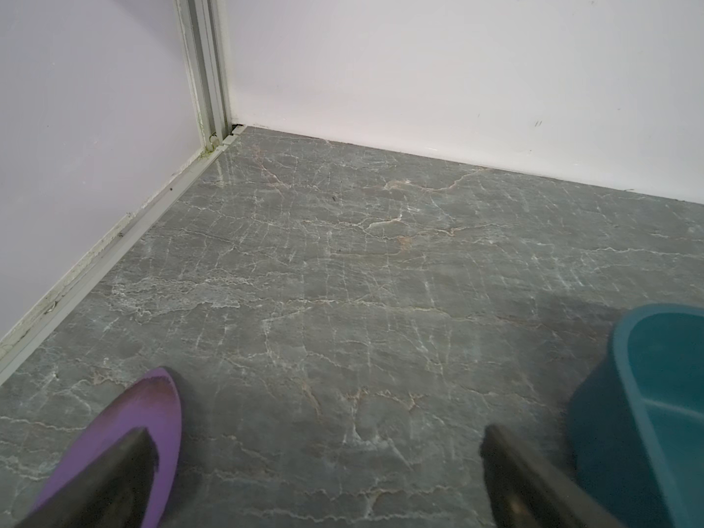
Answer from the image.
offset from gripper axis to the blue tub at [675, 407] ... Right: 20.8 centimetres, down: 6.8 centimetres.
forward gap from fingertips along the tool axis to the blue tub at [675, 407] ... 6.9 centimetres.
